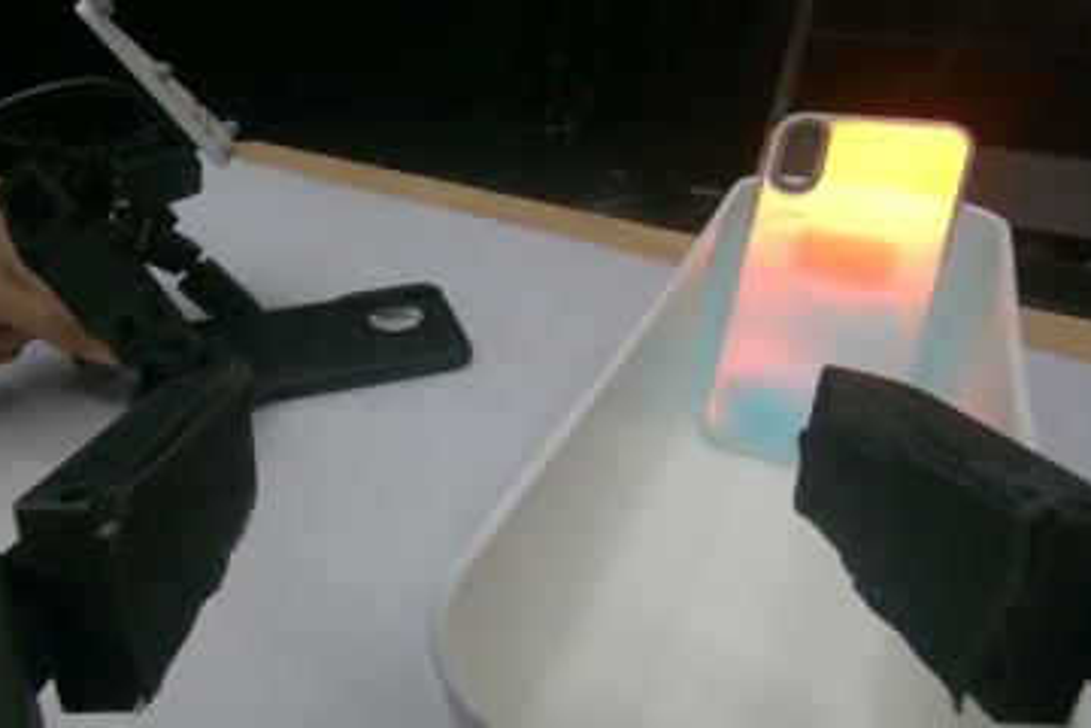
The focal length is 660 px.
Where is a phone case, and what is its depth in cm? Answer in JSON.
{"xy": [865, 174], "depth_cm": 26.7}
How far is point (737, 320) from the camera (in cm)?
28.4
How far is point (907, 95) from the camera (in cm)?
143.9
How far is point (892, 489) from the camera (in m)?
0.077
